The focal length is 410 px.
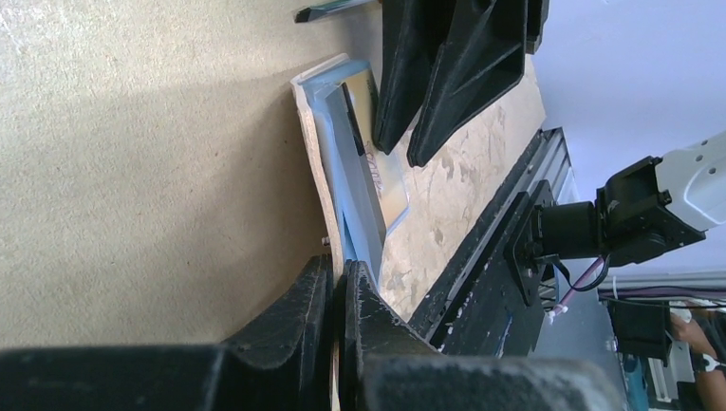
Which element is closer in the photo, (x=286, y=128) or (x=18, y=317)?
(x=18, y=317)

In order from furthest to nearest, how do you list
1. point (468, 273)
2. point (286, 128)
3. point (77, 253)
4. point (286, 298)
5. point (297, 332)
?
point (468, 273) → point (286, 128) → point (77, 253) → point (286, 298) → point (297, 332)

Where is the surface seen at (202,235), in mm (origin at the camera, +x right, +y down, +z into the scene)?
(-63, 12, 158)

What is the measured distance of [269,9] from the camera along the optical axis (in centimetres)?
20.3

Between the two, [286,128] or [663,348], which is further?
[663,348]

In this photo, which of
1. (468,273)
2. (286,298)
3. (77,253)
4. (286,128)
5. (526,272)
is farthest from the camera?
(526,272)

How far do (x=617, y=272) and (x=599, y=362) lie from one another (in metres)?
0.170

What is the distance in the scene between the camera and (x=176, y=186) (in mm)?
153

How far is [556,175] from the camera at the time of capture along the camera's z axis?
24.85 inches

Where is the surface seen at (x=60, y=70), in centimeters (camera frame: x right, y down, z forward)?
(-9.6, -4.3, 12.7)

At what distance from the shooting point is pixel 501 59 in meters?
0.205

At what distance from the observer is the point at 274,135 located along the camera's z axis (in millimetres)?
195

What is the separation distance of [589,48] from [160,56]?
661 millimetres

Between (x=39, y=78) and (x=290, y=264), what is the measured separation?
11.6 cm

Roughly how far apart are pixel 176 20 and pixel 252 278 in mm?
110

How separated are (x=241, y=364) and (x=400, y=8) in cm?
19.6

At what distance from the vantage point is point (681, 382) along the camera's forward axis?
122.8cm

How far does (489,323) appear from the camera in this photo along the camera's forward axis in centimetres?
35.2

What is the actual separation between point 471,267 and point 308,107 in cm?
24.2

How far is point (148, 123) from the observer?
14.8 centimetres

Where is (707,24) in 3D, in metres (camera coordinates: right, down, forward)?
(0.463, -0.244, 0.540)

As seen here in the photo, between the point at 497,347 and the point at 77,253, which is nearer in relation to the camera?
the point at 77,253

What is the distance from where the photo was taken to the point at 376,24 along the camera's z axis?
0.925ft
